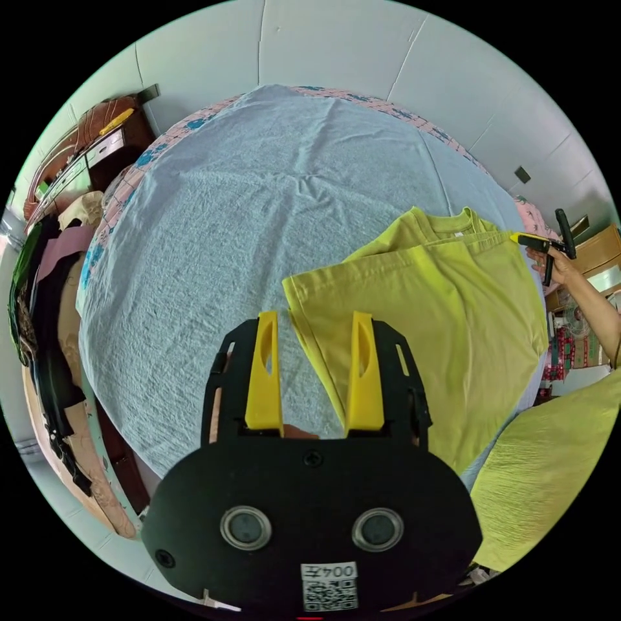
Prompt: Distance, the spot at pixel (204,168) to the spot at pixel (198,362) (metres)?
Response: 0.406 metres.

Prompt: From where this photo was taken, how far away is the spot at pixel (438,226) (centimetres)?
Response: 33.2 centimetres.

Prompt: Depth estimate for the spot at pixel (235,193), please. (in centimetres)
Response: 28.2 centimetres.

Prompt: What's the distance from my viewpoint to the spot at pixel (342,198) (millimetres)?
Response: 311 millimetres.

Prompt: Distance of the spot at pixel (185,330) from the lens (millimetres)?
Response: 232 millimetres.

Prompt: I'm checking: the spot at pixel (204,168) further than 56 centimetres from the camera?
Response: No.

